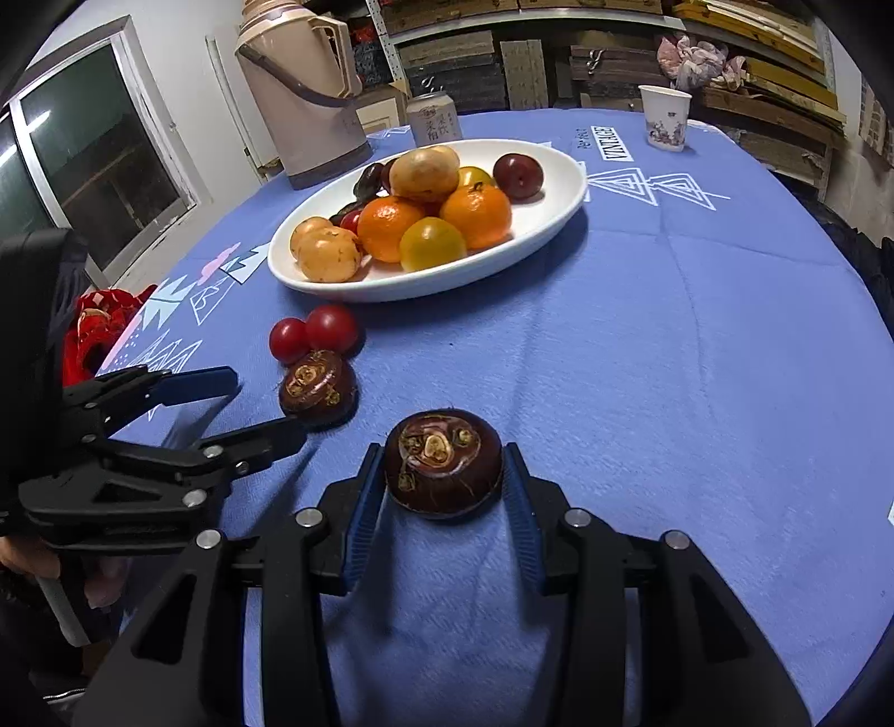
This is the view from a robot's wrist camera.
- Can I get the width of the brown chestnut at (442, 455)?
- 40 millimeters
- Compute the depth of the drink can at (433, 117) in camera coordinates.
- 349 millimeters
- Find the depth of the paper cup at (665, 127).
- 279 millimeters
